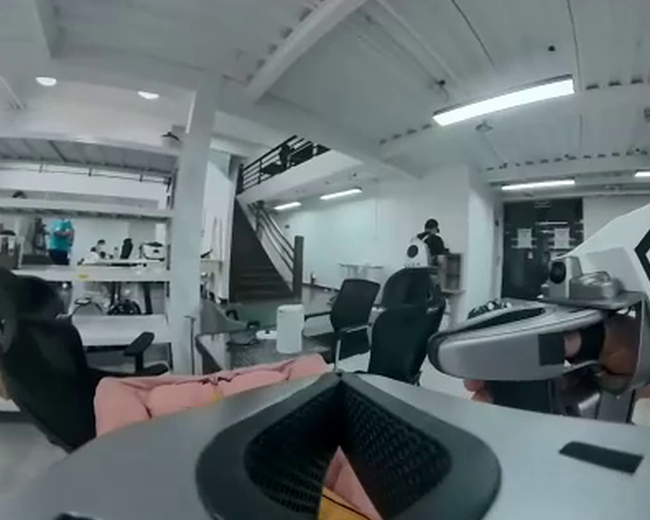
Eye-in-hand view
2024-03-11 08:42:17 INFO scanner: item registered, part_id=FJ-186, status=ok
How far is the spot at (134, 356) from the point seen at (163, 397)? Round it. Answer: 0.8 metres
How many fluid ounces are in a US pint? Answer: There are 16 US fluid ounces in a US pint.
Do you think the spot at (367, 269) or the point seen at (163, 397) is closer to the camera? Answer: the point seen at (163, 397)
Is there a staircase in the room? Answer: Yes, there is one.
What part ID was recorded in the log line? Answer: The recorded part ID is FJ-186.
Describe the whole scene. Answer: A bright, white-walled workspace has black office chairs, shelves on the left and stairs leading up to a railed upper level. A grey surface with a black mesh-like part fills the foreground, with something pink behind it and a grey and white device on the right. A person in dark clothes and a cap stands near the back wall, and someone in blue is on the far left.
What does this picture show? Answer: It shows a large indoor workspace with office chairs, shelving and a few people, seen from behind grey and black robotic equipment.
